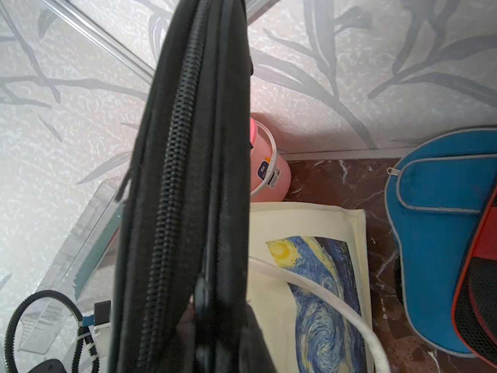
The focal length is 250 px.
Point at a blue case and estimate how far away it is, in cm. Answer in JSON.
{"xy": [439, 182], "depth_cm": 35.6}
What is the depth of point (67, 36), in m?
0.619
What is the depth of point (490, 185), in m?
0.316
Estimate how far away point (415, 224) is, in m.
0.363
